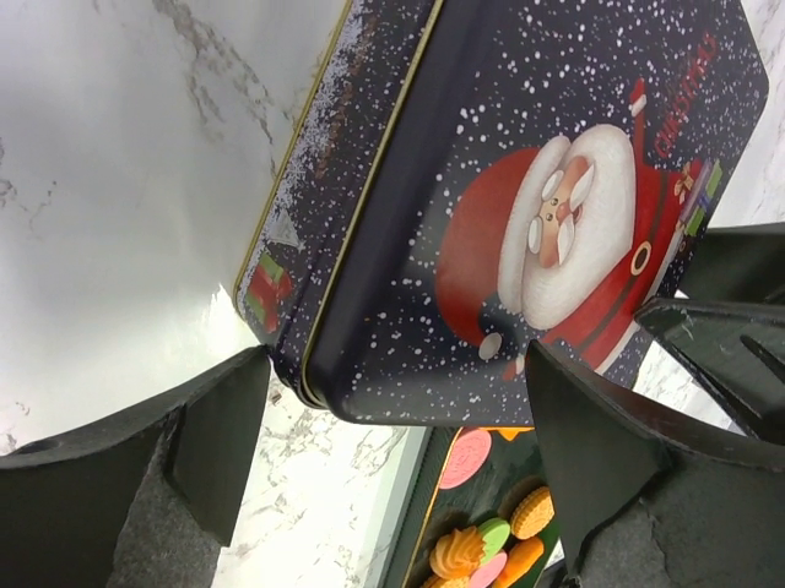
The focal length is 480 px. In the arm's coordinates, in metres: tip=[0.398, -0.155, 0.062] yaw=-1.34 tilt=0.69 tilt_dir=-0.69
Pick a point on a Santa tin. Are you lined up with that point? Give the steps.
Santa tin: pixel (543, 186)
Where the gripper would land if lowered vertically: (394, 355)
Gap right in the picture ≈ 0.039 m
Gap up in the picture ≈ 0.051 m
Picture right, in the arm's axes = (cos(yaw), sin(yaw)) = (cos(-1.34), sin(-1.34)) = (0.229, -0.973)
Picture up, in the arm's axes = (-sin(yaw), cos(yaw)) = (0.973, 0.229)
Move = gap right × picture right + gap up × picture up = 0.039 × (0.229, -0.973) + 0.051 × (0.973, 0.229) = (0.059, -0.026) m
Goal = tip + move = (0.398, -0.155) + (0.059, -0.026) = (0.457, -0.181) m
Length of the move = √(0.059² + (-0.026)²) = 0.064 m
Lined up (within 0.02 m)? 0.064 ≥ 0.02, so no
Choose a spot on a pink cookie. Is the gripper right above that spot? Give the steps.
Pink cookie: pixel (472, 446)
Where the gripper would land if lowered vertically: (394, 355)
Gap right in the picture ≈ 0.085 m
Gap up in the picture ≈ -0.125 m
Picture right, in the arm's axes = (cos(yaw), sin(yaw)) = (cos(-1.34), sin(-1.34)) = (0.229, -0.973)
Picture up, in the arm's axes = (-sin(yaw), cos(yaw)) = (0.973, 0.229)
Move = gap right × picture right + gap up × picture up = 0.085 × (0.229, -0.973) + (-0.125) × (0.973, 0.229) = (-0.102, -0.111) m
Goal = tip + move = (0.398, -0.155) + (-0.102, -0.111) = (0.296, -0.266) m
Length of the move = √((-0.102)² + (-0.111)²) = 0.151 m
Lined up (within 0.02 m)? 0.151 ≥ 0.02, so no
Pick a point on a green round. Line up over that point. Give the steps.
Green round: pixel (494, 532)
Where the gripper would land if lowered vertically: (394, 355)
Gap right in the picture ≈ 0.120 m
Gap up in the picture ≈ -0.236 m
Picture right, in the arm's axes = (cos(yaw), sin(yaw)) = (cos(-1.34), sin(-1.34)) = (0.229, -0.973)
Picture up, in the arm's axes = (-sin(yaw), cos(yaw)) = (0.973, 0.229)
Move = gap right × picture right + gap up × picture up = 0.120 × (0.229, -0.973) + (-0.236) × (0.973, 0.229) = (-0.202, -0.171) m
Goal = tip + move = (0.398, -0.155) + (-0.202, -0.171) = (0.196, -0.326) m
Length of the move = √((-0.202)² + (-0.171)²) = 0.265 m
Lined up before moving (within 0.02 m)? 0.265 ≥ 0.02, so no
